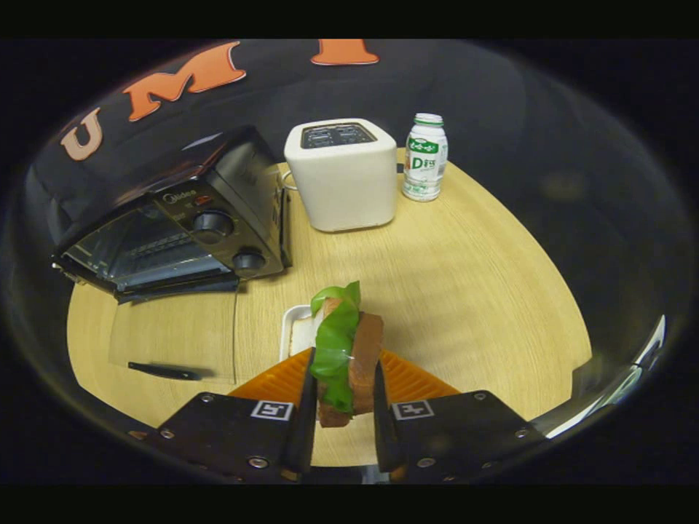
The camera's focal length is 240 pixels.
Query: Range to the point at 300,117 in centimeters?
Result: 44.9
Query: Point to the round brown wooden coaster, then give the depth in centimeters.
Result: round brown wooden coaster not visible
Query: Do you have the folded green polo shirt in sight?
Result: no
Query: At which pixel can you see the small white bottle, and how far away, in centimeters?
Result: 424,156, 29.8 cm
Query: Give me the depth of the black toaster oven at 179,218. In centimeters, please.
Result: 16.4
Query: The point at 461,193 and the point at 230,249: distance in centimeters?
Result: 36.5
